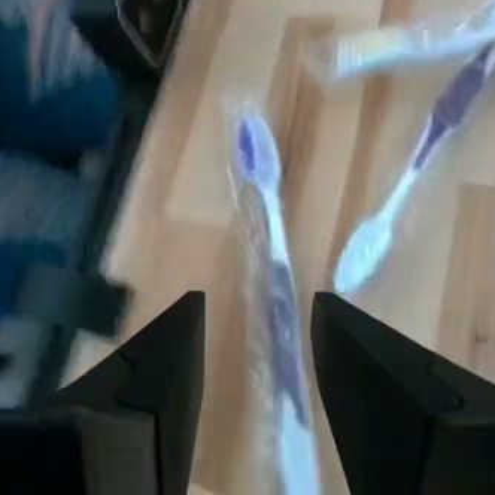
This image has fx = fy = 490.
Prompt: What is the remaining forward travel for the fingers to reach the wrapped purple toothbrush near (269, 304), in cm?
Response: Around 7.3cm.

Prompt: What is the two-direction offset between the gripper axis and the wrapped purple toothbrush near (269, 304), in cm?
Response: 1.1cm to the right and 4.0cm down.

